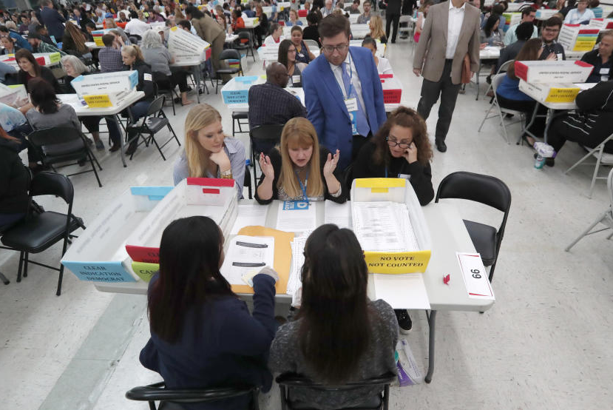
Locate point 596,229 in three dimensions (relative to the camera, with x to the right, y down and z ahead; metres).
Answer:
(2.44, 0.21, 2.93)

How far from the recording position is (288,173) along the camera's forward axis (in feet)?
6.53

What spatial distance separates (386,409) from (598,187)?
135 inches

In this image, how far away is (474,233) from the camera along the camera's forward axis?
2234mm

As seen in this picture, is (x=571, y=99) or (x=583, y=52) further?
(x=583, y=52)

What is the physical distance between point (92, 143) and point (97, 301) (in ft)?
10.3

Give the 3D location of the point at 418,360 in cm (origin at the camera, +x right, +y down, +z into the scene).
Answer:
(65, 90, 199)

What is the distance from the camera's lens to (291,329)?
1151 mm

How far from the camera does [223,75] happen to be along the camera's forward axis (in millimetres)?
6865

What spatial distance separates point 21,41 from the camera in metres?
6.85

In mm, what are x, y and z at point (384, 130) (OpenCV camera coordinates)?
(485, -468, 2109)

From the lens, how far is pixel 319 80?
7.78 feet

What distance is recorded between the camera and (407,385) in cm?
187

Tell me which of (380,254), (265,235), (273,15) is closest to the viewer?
(380,254)

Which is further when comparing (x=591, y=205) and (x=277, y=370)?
(x=591, y=205)

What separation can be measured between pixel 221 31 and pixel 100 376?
6799 millimetres

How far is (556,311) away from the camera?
2.26 m

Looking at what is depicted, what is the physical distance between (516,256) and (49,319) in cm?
347

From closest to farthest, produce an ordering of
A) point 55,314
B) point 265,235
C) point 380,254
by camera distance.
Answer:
point 380,254
point 265,235
point 55,314

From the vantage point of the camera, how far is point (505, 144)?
14.1 ft

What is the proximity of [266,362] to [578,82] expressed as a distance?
460 centimetres

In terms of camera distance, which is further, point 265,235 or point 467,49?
point 467,49

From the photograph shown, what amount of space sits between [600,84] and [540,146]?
2.41ft
